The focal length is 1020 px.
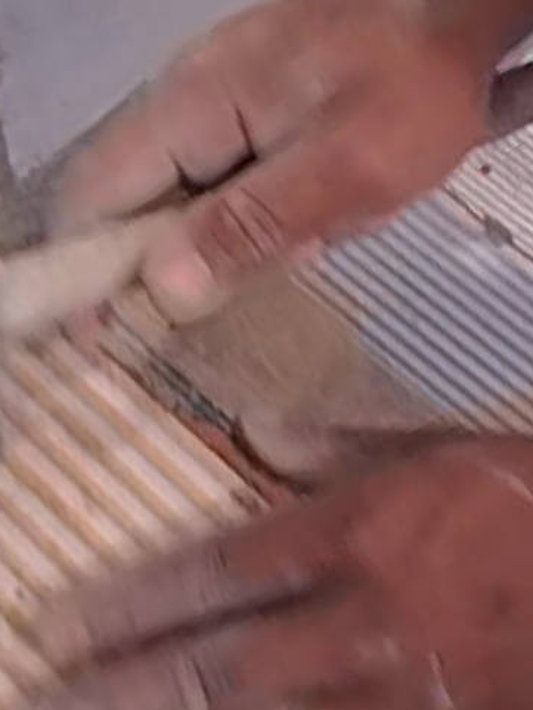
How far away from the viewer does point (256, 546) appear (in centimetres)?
27.5

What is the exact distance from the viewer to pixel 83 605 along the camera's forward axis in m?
0.28

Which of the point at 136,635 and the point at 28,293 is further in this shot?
the point at 136,635

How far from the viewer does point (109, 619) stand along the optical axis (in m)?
0.28

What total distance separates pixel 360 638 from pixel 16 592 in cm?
10.3

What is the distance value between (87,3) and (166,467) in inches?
7.67

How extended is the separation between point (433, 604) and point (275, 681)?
45mm

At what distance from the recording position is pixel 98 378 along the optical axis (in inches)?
12.64

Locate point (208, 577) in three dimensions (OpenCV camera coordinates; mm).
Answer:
(-15, 59, 275)

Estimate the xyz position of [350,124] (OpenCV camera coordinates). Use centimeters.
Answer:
(2.1, -5.9, 25.8)

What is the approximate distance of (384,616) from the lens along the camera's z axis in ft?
0.84

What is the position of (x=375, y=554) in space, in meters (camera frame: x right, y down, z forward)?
(0.027, 0.050, 0.262)

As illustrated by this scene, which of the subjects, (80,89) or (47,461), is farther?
(80,89)

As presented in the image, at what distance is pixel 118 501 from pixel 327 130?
0.421 feet

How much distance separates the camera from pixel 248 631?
0.27 m

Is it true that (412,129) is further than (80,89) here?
No

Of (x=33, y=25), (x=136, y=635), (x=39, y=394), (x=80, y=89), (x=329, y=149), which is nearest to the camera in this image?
(x=329, y=149)

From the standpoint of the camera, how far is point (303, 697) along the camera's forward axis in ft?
0.87

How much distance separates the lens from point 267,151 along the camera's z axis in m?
0.27

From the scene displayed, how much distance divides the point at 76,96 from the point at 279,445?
20.2 centimetres

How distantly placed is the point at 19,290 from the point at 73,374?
6.6 cm

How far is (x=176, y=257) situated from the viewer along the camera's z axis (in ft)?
0.87

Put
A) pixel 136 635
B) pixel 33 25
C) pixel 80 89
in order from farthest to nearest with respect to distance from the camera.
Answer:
pixel 80 89, pixel 33 25, pixel 136 635
